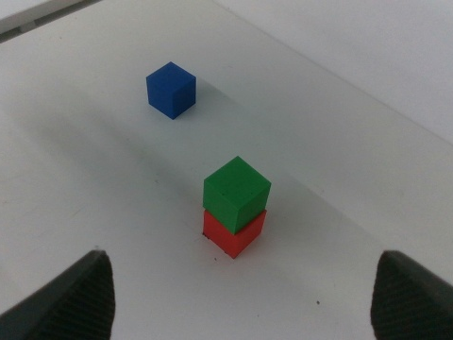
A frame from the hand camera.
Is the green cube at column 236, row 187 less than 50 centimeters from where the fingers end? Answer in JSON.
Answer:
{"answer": true}
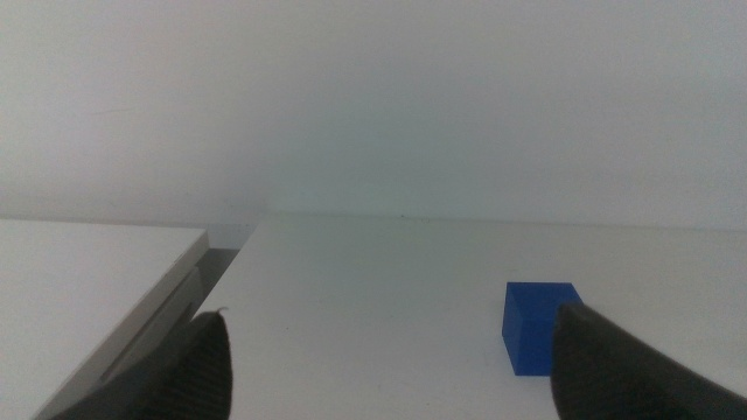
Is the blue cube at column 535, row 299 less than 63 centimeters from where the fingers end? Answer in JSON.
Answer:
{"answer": true}
